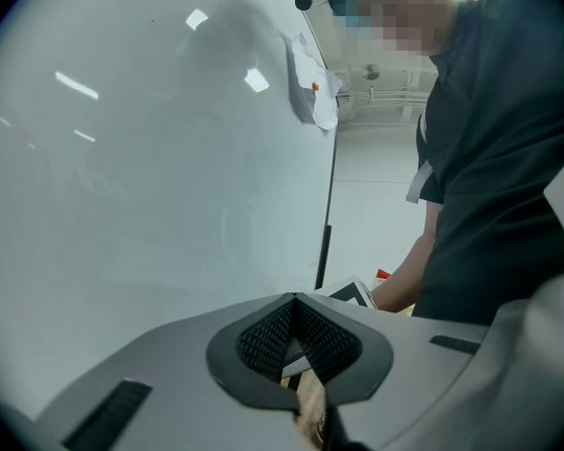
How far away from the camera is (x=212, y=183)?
0.144 meters

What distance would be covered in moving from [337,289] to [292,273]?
0.154 metres

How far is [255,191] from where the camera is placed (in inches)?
7.77

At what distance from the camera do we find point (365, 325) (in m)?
0.062

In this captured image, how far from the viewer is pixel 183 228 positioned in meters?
0.126

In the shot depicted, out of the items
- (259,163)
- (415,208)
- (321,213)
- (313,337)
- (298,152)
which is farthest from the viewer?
(415,208)

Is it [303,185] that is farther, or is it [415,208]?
[415,208]

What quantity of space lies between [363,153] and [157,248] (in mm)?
2392

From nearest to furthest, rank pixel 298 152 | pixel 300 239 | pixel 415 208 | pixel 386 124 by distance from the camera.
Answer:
pixel 298 152 < pixel 300 239 < pixel 415 208 < pixel 386 124

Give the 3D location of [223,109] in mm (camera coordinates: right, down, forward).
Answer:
(-64, -122, 134)

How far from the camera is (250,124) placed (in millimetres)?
168

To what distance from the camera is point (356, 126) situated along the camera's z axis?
1.936 metres

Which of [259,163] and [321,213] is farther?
[321,213]

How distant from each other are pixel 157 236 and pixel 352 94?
7.614ft

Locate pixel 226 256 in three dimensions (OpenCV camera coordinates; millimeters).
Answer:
(-64, 36, 172)

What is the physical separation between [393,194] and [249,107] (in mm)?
2078

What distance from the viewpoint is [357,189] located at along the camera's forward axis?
1.839 metres

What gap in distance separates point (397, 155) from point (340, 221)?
1.262 meters

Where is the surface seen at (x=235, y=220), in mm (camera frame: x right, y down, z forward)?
(-55, -5, 176)

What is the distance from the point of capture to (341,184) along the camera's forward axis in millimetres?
1942

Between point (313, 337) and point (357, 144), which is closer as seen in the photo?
point (313, 337)

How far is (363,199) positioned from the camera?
1.790 meters

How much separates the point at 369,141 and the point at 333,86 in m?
1.988
